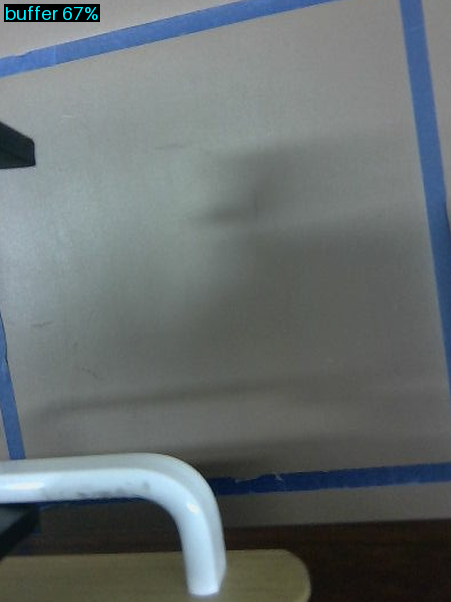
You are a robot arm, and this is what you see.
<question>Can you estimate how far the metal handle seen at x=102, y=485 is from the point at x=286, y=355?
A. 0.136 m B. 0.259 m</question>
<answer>A</answer>
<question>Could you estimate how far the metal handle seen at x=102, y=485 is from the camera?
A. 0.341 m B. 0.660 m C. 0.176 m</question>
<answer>C</answer>
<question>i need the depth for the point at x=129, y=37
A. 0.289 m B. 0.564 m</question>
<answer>A</answer>
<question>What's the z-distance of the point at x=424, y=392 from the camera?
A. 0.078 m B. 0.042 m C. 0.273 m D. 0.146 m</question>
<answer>C</answer>
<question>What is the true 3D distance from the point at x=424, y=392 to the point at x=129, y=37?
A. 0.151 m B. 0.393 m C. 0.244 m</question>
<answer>C</answer>
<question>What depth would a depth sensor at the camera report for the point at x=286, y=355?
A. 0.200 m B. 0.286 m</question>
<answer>B</answer>
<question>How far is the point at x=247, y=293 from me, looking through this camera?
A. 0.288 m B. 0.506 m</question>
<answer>A</answer>
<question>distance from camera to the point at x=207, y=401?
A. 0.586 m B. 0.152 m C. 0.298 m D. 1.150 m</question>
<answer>C</answer>
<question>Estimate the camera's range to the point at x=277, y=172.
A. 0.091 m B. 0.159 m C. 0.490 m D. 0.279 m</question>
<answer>D</answer>
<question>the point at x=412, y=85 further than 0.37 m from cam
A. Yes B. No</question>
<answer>B</answer>
